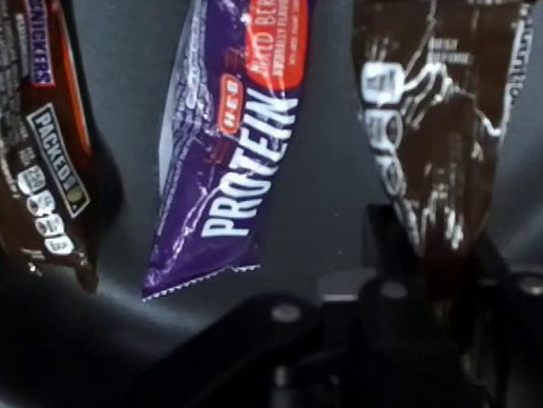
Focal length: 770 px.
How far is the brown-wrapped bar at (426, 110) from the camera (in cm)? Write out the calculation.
Real size ≈ 2.6 cm
Edges: (360, 95), (506, 130)
Apparent size = √((506 − 360)² + (130 − 95)²) = 150 px
Distance = focal length × real size / apparent size = 770 × 2.6 / 150 = 13.3 cm
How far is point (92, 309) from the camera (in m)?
0.28
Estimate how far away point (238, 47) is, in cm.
21.1
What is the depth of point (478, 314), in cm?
13.7
